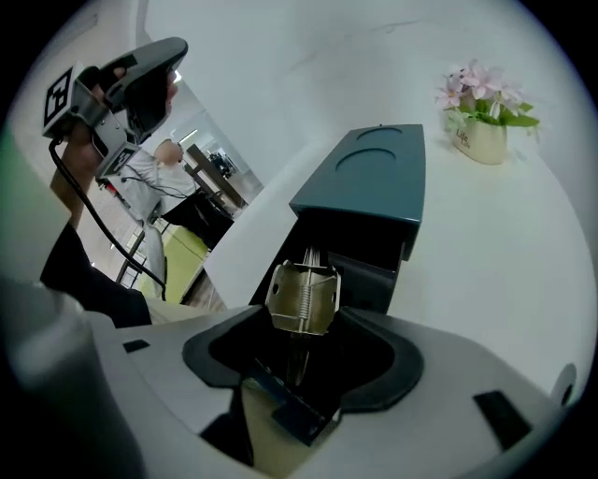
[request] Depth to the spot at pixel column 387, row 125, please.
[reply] 7.8 inches.
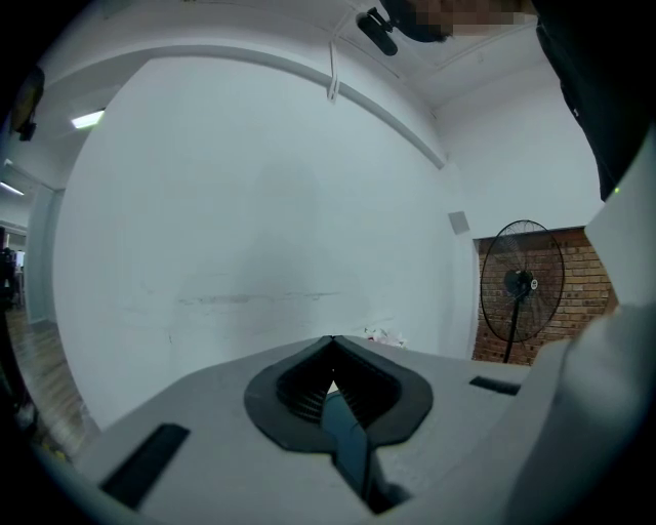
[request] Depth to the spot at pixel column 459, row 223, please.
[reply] 45.0 inches.
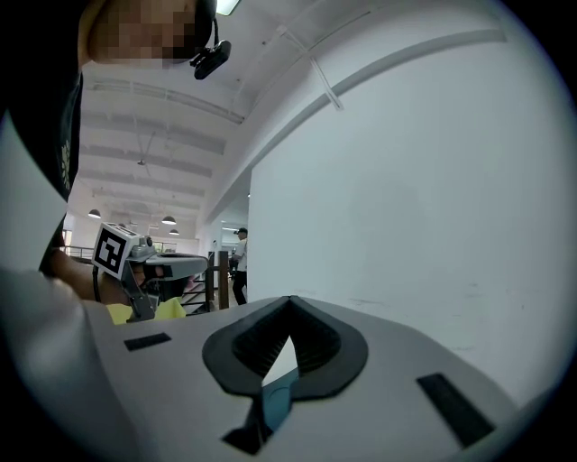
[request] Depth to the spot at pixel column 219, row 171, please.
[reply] 105.2 inches.
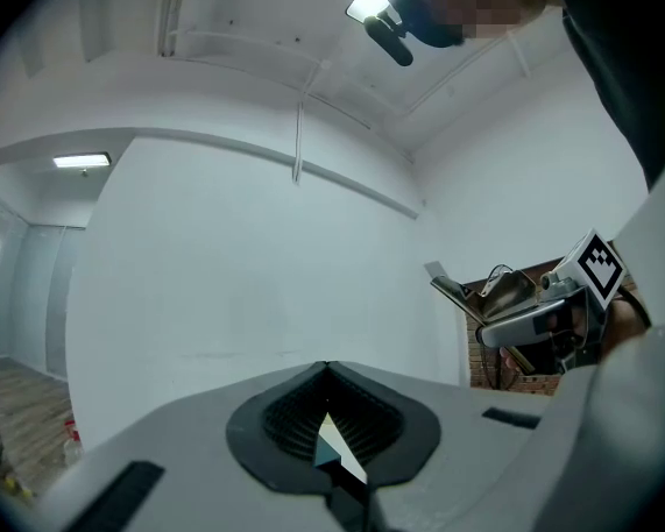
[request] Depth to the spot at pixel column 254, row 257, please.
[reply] 30.2 inches.
